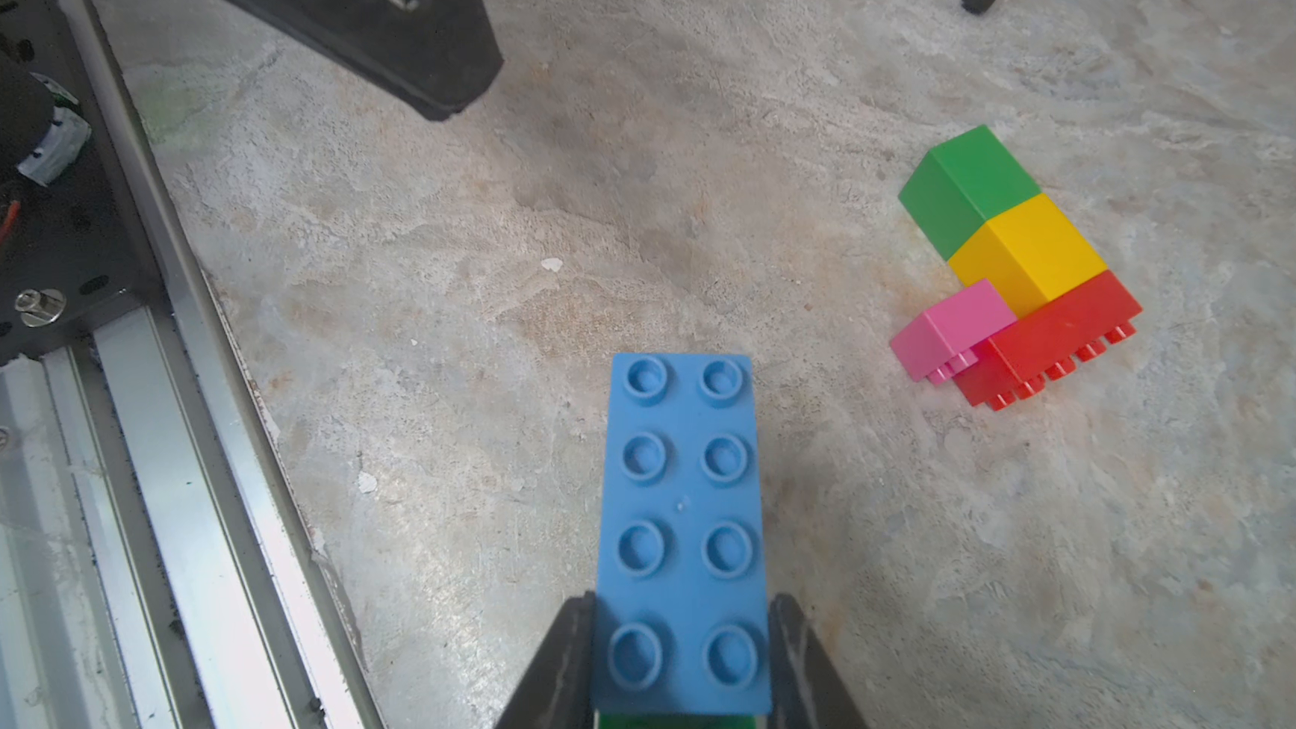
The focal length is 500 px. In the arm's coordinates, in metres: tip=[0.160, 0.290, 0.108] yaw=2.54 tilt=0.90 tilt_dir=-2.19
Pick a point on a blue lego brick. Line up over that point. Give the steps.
Blue lego brick: pixel (678, 642)
Spot straight below the gripper: (679, 616)
Error right in the picture ≈ -0.001 m
Error up in the picture ≈ -0.003 m
Picture right, in the arm's axes = (cos(yaw), sin(yaw)) = (cos(2.54), sin(2.54)) = (-0.824, 0.566)
Picture up, in the arm's axes = (-sin(yaw), cos(yaw)) = (-0.566, -0.824)
Move = error right × picture right + error up × picture up = -0.001 × (-0.824, 0.566) + (-0.003) × (-0.566, -0.824) = (0.003, 0.002) m
Target = tip + move = (0.160, 0.290) + (0.003, 0.002) = (0.163, 0.292) m
Length of the move = √(0.003² + 0.002²) = 0.004 m
Lined up before the move (within 0.02 m)? 0.004 < 0.02, so yes
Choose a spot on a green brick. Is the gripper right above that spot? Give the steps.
Green brick: pixel (967, 184)
Spot straight below the gripper: (679, 616)
Error right in the picture ≈ 0.125 m
Error up in the picture ≈ 0.150 m
Picture right, in the arm's axes = (cos(yaw), sin(yaw)) = (cos(2.54), sin(2.54)) = (-0.824, 0.566)
Picture up, in the arm's axes = (-sin(yaw), cos(yaw)) = (-0.566, -0.824)
Move = error right × picture right + error up × picture up = 0.125 × (-0.824, 0.566) + 0.150 × (-0.566, -0.824) = (-0.188, -0.053) m
Target = tip + move = (0.160, 0.290) + (-0.188, -0.053) = (-0.028, 0.237) m
Length of the move = √((-0.188)² + (-0.053)²) = 0.195 m
Lined up (within 0.02 m)? 0.195 ≥ 0.02, so no
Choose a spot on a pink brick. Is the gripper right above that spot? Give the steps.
Pink brick: pixel (932, 346)
Spot straight below the gripper: (679, 616)
Error right in the picture ≈ 0.102 m
Error up in the picture ≈ 0.085 m
Picture right, in the arm's axes = (cos(yaw), sin(yaw)) = (cos(2.54), sin(2.54)) = (-0.824, 0.566)
Picture up, in the arm's axes = (-sin(yaw), cos(yaw)) = (-0.566, -0.824)
Move = error right × picture right + error up × picture up = 0.102 × (-0.824, 0.566) + 0.085 × (-0.566, -0.824) = (-0.132, -0.012) m
Target = tip + move = (0.160, 0.290) + (-0.132, -0.012) = (0.028, 0.278) m
Length of the move = √((-0.132)² + (-0.012)²) = 0.133 m
Lined up (within 0.02 m)? 0.133 ≥ 0.02, so no
